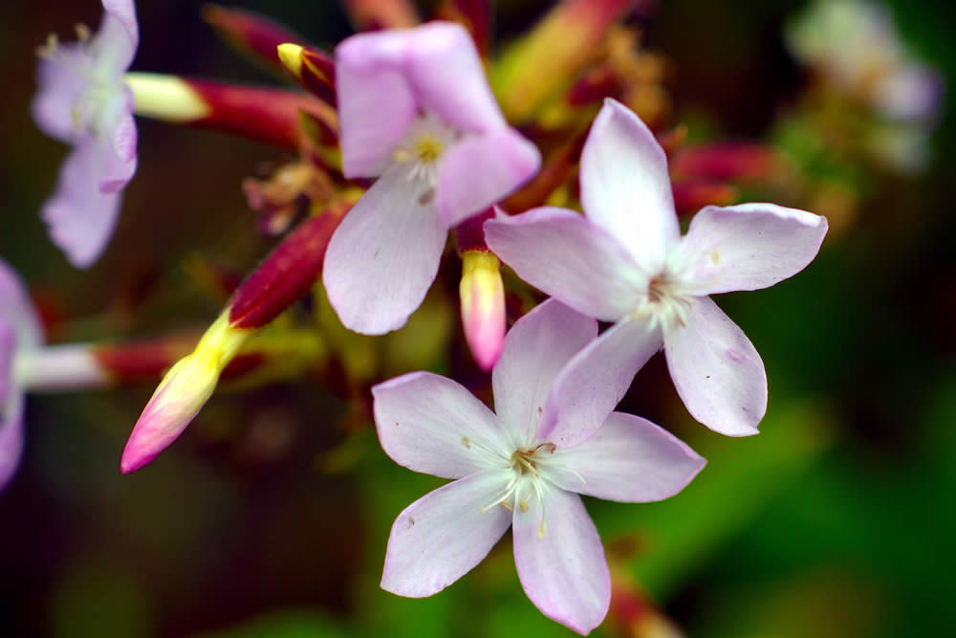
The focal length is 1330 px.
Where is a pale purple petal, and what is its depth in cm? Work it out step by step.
Pixel: (628, 186)
Edge pixels: (605, 99), (655, 274)
Span in the image = sqrt((655 - 605)**2 + (274 - 99)**2) = 182 px
Real span ~ 1.3 cm
Distance = focal length * real span / span in the image = 1330 * 1.3 / 182 = 9.5 cm
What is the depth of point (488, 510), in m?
0.102
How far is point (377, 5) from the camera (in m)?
0.141
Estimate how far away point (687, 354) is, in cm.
10.0
